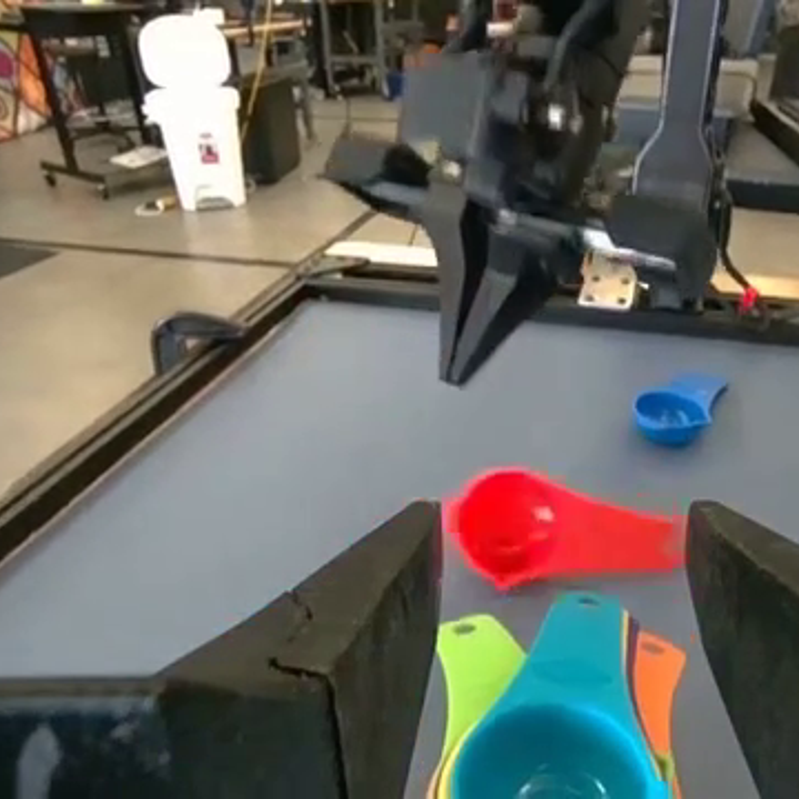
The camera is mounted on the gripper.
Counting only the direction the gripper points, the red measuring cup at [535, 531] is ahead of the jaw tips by 24.6 cm.
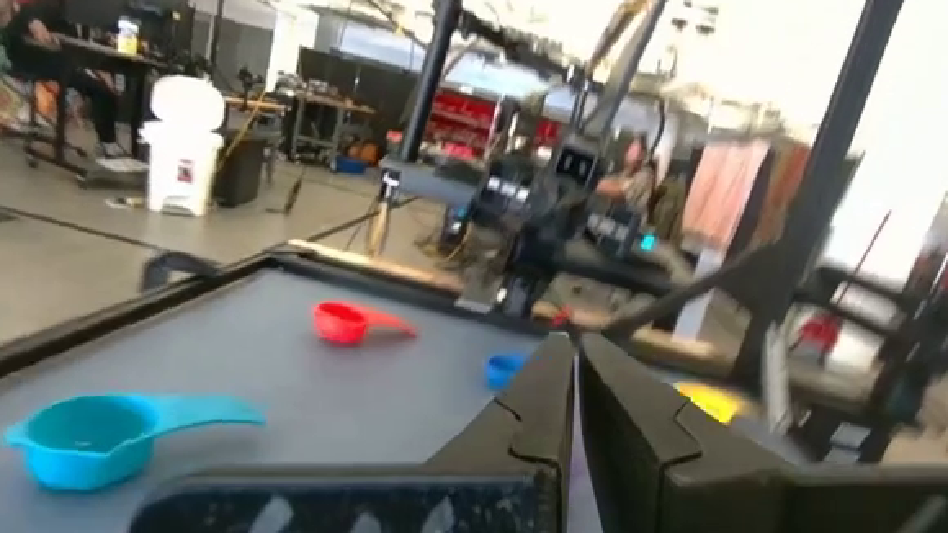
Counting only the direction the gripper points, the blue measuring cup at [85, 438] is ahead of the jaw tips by 17.0 cm.
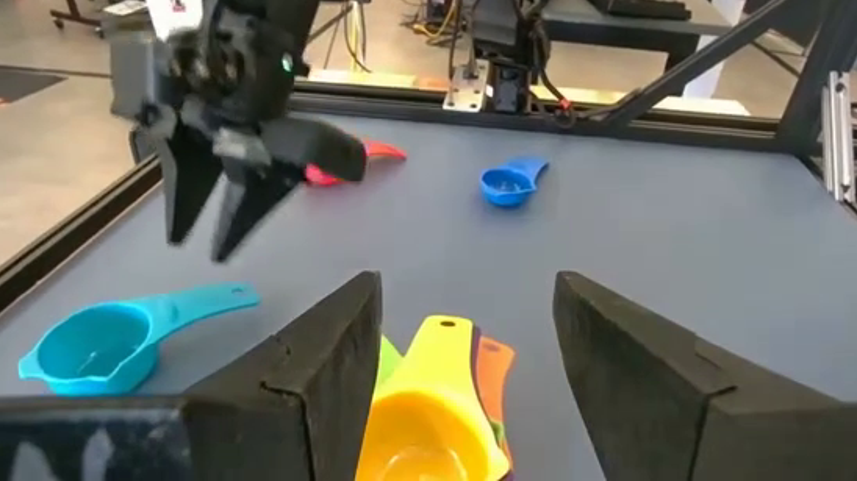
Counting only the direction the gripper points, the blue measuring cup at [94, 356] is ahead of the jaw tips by 16.9 cm.
